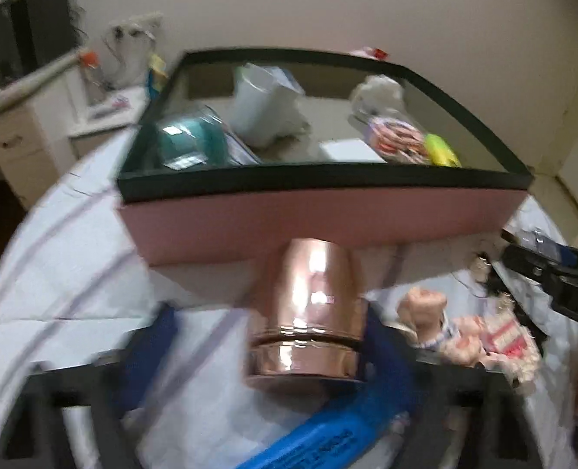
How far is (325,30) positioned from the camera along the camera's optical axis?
0.943 metres

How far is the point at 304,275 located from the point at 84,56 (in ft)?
4.067

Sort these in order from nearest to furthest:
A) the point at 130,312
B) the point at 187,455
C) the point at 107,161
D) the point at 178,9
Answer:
the point at 187,455 → the point at 130,312 → the point at 107,161 → the point at 178,9

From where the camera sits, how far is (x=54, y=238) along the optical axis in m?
0.122

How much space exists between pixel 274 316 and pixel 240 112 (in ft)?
0.480

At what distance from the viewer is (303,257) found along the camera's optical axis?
0.095 m

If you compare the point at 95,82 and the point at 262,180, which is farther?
the point at 95,82

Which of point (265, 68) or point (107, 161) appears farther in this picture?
point (265, 68)

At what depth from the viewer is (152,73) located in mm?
787

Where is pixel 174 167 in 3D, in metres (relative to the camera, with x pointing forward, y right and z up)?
(0.119, -0.056, 0.033)

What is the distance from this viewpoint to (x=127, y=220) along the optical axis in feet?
0.327

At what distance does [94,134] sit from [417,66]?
1577 mm

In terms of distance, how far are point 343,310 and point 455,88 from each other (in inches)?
72.07

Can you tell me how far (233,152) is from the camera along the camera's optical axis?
0.157 m

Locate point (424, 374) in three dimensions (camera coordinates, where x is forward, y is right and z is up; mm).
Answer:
(66, 42, -42)

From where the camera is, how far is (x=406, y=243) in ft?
0.509

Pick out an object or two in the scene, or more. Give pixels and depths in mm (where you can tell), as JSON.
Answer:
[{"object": "blue Point Liner highlighter", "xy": [293, 466]}, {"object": "rose-gold metal cup", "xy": [306, 315], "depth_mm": 81}]

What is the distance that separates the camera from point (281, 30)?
3.014ft
